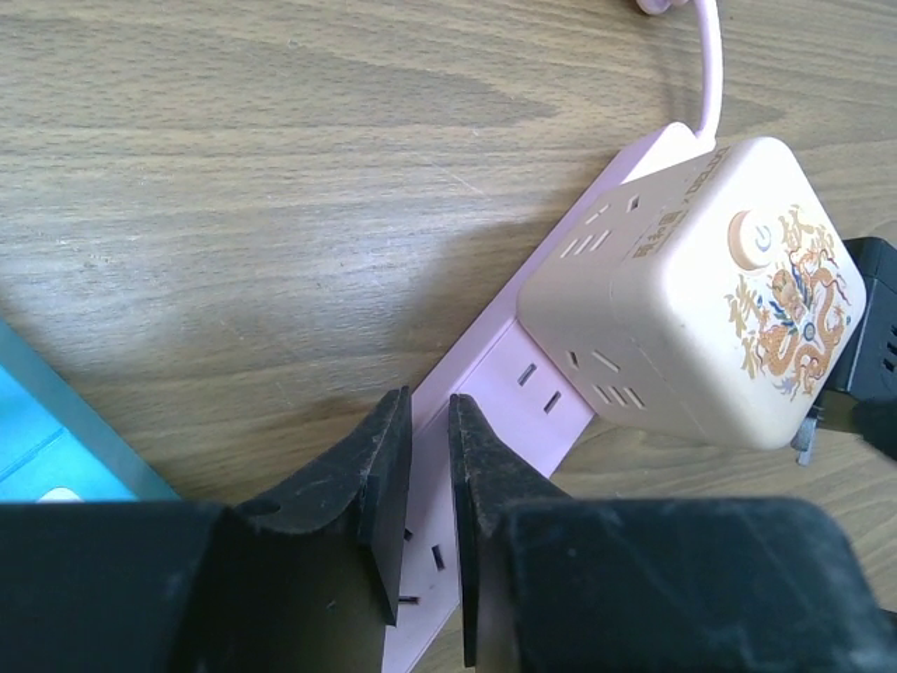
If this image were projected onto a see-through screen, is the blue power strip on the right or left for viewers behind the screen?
right
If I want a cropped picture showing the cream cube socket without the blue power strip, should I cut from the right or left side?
left
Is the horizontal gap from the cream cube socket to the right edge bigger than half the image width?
no
